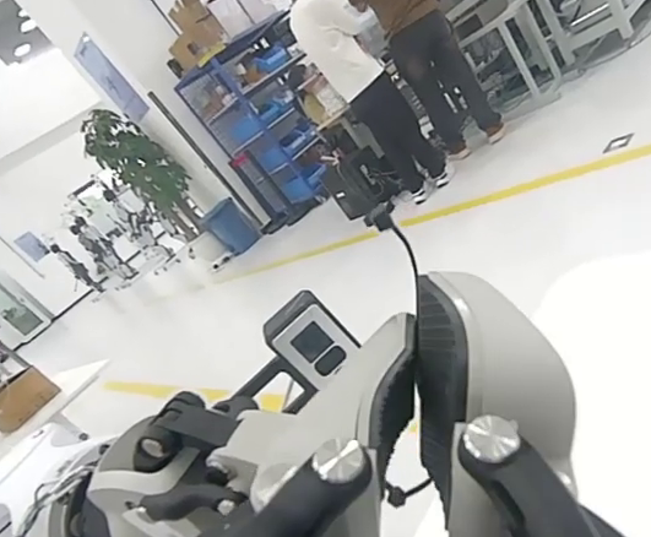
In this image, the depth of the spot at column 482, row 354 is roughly 9.5 cm.
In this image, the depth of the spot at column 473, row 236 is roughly 262.7 cm.
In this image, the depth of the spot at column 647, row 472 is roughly 33.8 cm.
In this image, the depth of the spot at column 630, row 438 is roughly 37.1 cm.
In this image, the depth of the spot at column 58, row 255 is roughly 659.0 cm.
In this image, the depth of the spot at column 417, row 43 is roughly 340.3 cm.
